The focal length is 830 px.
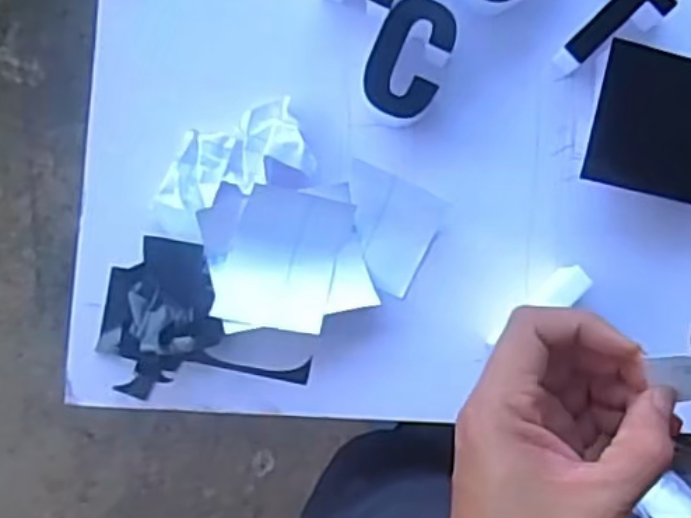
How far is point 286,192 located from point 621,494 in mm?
337

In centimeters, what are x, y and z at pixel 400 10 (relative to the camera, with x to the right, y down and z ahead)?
(4.0, -17.0, 57.6)

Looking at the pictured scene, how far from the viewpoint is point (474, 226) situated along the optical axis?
61.6 cm

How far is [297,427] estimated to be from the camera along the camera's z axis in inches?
52.84

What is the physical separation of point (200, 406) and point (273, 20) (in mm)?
280

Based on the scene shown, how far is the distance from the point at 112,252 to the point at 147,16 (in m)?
0.169

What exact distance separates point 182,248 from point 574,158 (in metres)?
0.291

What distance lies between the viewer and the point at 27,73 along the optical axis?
1.387m

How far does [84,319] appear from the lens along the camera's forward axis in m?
0.610

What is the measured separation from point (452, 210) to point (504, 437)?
315 millimetres

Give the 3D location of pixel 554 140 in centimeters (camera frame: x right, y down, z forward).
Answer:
(15.9, -8.9, 61.4)

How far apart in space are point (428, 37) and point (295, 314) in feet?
0.698

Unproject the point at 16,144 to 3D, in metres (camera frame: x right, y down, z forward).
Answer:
(-0.505, -0.177, 1.391)

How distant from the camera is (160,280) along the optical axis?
0.602 m

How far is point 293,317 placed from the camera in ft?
1.903

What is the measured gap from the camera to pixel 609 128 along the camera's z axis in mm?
573

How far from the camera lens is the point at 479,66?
0.614 meters

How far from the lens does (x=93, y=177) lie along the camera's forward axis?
2.016ft
